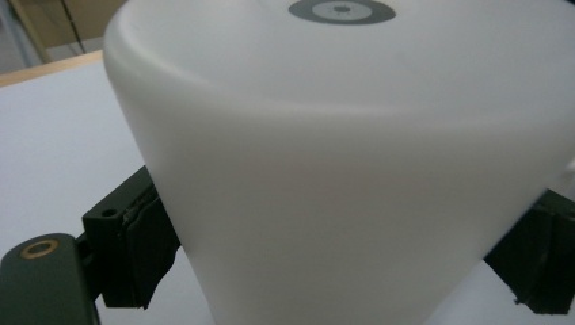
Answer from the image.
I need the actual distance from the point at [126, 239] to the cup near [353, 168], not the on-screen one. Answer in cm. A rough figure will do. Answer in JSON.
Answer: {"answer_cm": 6}
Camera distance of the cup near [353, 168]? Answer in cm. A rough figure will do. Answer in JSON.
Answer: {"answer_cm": 5}
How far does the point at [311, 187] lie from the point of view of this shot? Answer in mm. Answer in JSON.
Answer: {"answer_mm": 48}
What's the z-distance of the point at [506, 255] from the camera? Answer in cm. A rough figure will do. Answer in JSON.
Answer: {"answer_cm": 8}
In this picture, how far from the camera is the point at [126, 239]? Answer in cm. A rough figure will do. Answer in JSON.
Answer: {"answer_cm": 7}
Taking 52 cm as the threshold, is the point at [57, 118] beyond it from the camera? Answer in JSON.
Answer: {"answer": false}
